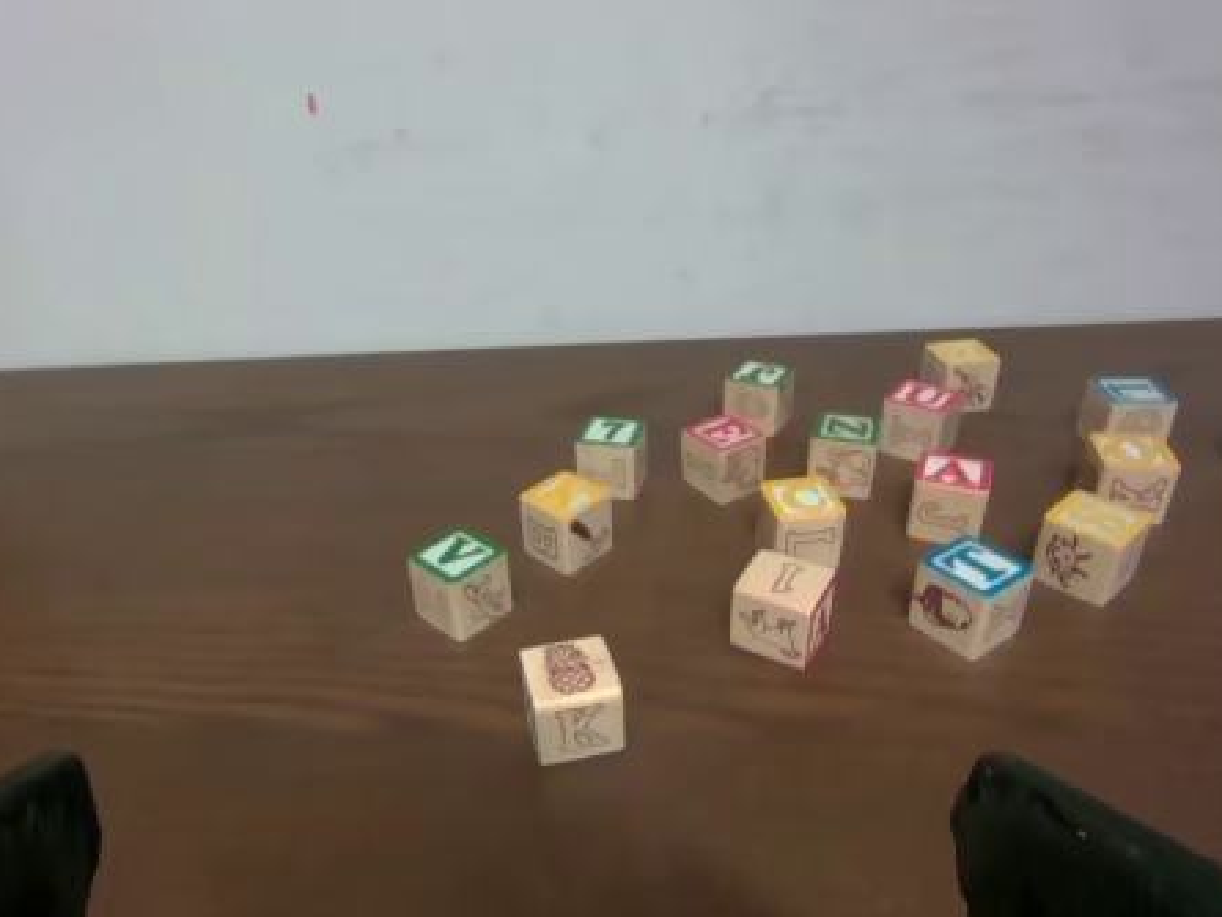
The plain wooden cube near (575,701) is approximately 3.2 centimeters in width.
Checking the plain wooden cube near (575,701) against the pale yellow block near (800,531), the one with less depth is the plain wooden cube.
